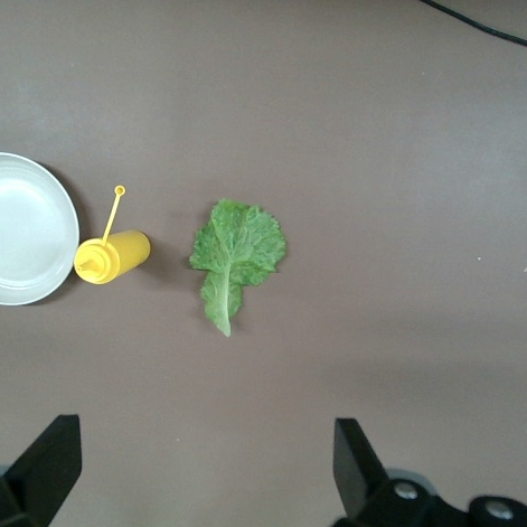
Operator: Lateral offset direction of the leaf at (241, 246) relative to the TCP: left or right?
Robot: right
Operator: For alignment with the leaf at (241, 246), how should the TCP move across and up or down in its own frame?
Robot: right 0.6 inches, then up 1.7 inches
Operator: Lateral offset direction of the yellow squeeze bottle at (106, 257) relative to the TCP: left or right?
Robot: left
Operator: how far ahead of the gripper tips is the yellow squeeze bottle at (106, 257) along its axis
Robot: around 10.9 inches
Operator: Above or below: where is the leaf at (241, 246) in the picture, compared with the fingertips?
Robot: above
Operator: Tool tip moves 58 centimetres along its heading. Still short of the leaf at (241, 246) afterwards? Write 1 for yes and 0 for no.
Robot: 0
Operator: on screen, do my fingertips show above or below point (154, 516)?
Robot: above
